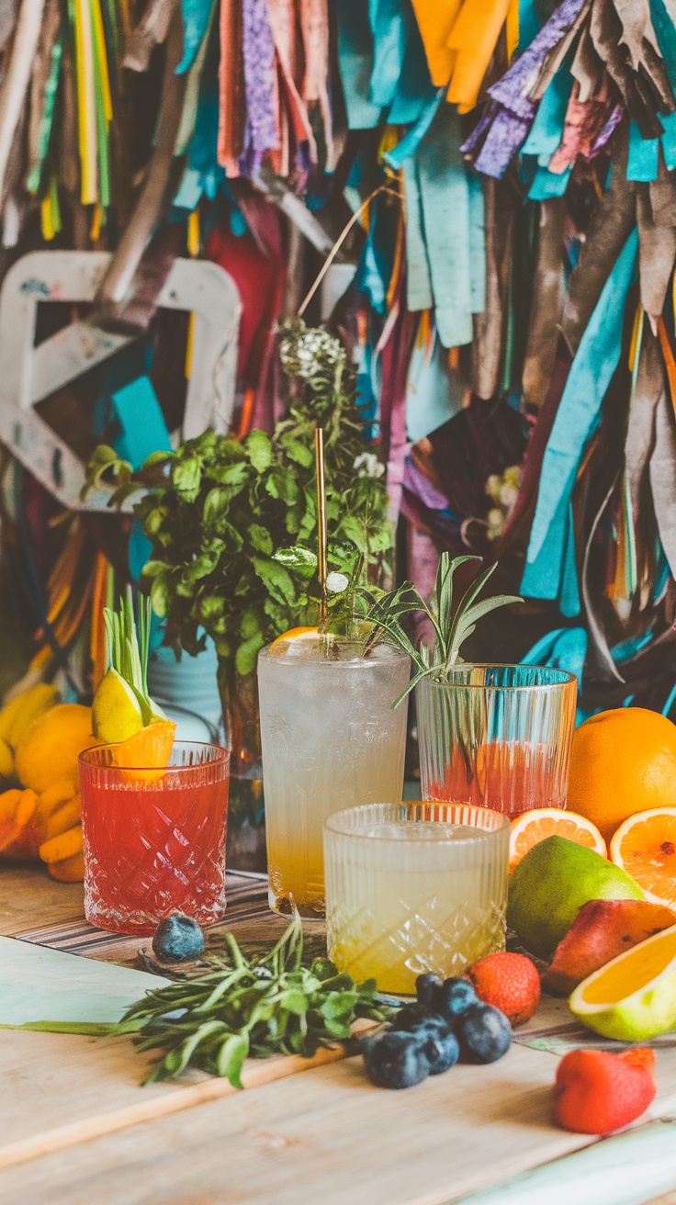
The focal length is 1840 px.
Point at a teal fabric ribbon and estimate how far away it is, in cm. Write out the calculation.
Position in the image: (575, 439)
Endpoints: (535, 594), (633, 232)
Size in pixels = √((633 - 535)² + (594 - 232)²) = 375 px
True size ≈ 22.8 cm
Depth = focal length · true size / size in pixels = 1840 · 22.8 / 375 = 111.9 cm
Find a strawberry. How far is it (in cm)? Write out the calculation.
Position in the image: (603, 1089)
Endpoints: (556, 1109), (653, 1069)
Size in pixels = √((653 - 556)² + (1109 - 1069)²) = 105 px
True size ≈ 4.4 cm
Depth = focal length · true size / size in pixels = 1840 · 4.4 / 105 = 77.1 cm
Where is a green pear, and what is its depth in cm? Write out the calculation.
Position in the image: (560, 891)
Endpoints: (507, 923), (611, 861)
Size in pixels = √((611 - 507)² + (923 - 861)²) = 121 px
True size ≈ 6.0 cm
Depth = focal length · true size / size in pixels = 1840 · 6.0 / 121 = 91.2 cm
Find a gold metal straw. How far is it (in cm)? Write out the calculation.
Position in the image: (320, 523)
Endpoints: (317, 427), (321, 626)
Size in pixels = √((321 - 317)² + (626 - 427)²) = 199 px
True size ≈ 11.1 cm
Depth = focal length · true size / size in pixels = 1840 · 11.1 / 199 = 102.6 cm
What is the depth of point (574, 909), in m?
0.908
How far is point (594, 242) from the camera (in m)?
1.096
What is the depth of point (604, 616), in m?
1.121
